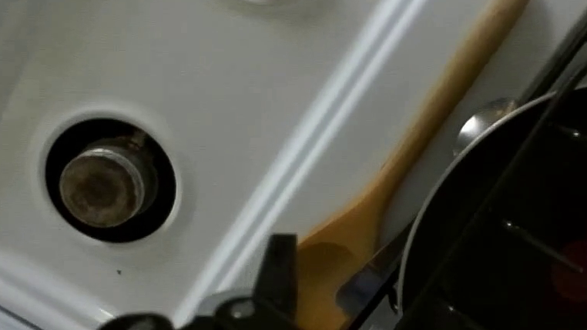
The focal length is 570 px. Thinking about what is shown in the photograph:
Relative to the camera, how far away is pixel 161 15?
41.7 cm

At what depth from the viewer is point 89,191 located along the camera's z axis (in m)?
0.440

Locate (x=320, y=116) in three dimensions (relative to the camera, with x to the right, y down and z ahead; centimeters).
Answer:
(2.0, -3.5, 41.4)

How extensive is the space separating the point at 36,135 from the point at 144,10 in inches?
5.06

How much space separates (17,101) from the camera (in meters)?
0.440

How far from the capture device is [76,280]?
47.6 cm

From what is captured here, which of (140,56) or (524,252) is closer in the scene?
(524,252)

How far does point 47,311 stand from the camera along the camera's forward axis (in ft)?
1.541

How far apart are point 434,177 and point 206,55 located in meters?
0.187

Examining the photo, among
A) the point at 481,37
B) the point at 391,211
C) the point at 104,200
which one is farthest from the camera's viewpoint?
the point at 104,200

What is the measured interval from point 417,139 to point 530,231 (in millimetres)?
97

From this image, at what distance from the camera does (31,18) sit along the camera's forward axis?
41.8cm

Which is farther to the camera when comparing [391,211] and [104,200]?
[104,200]

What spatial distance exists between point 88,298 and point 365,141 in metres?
0.265

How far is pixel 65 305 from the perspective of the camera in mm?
473

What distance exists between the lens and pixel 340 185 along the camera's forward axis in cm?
40.9

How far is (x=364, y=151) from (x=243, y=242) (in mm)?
120

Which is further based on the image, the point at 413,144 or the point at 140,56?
the point at 140,56

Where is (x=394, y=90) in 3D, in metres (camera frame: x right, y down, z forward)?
(0.070, -0.052, 0.390)

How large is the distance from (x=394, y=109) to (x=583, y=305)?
7.33 inches

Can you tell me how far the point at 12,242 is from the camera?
0.473m

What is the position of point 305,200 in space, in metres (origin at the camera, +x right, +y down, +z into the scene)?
(0.009, 0.026, 0.416)

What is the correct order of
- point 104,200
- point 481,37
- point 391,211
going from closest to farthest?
point 481,37 → point 391,211 → point 104,200
